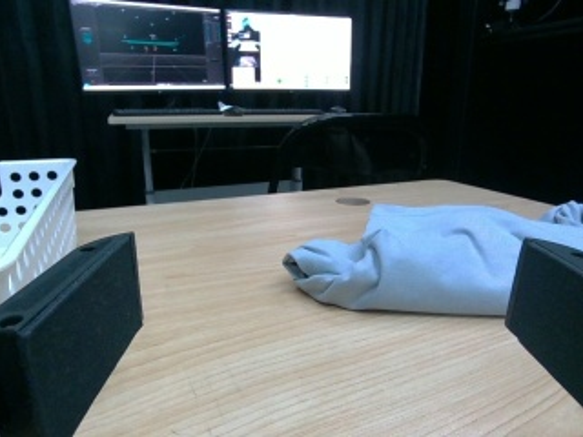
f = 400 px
the surface at (443, 126) distance from lens:
150.2 cm
deeper object, the surface at (372, 128) vs the surface at (115, 326):
the surface at (372, 128)
viewer distance to the surface at (22, 50):
178.0 cm
the surface at (314, 392) camera distance:
19.4 cm
